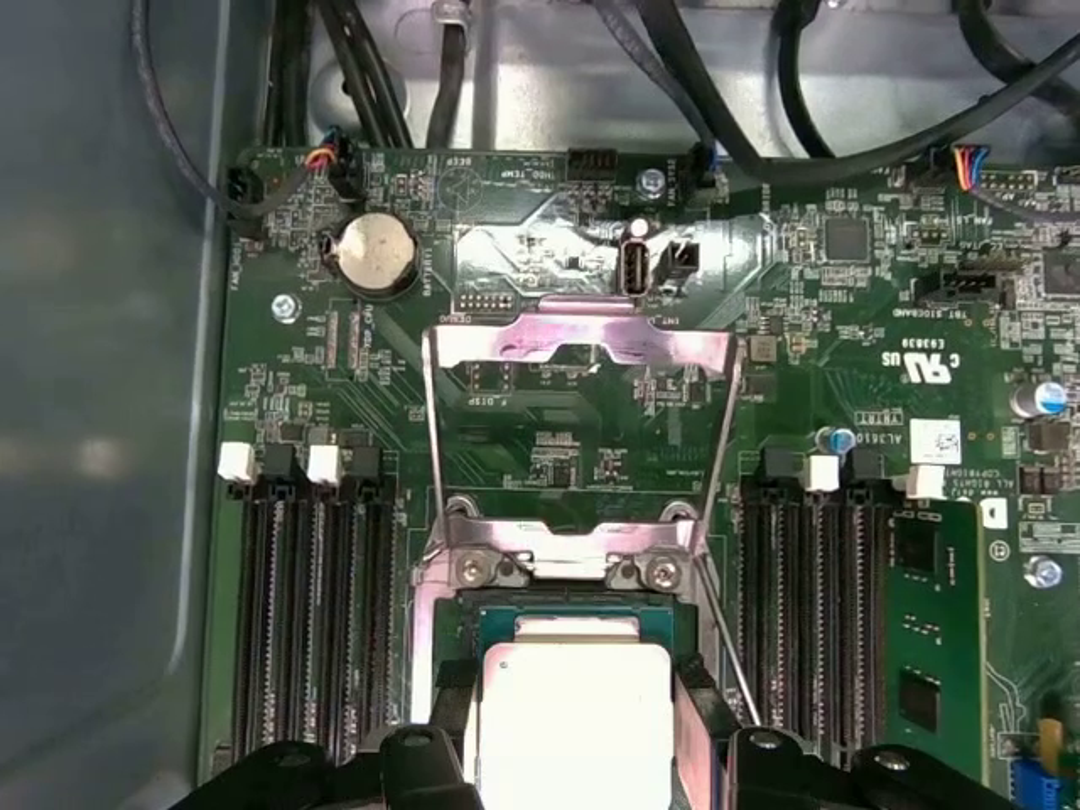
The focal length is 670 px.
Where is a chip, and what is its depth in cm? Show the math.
Pixel: (846, 235)
Edges: (826, 240), (869, 240)
Size in pixels = 869 − 826 = 43 px
True size ≈ 1.2 cm
Distance = focal length × true size / size in pixels = 670 × 1.2 / 43 = 18.7 cm
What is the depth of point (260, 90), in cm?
19.2
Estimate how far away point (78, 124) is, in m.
0.121
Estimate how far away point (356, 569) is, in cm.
16.6
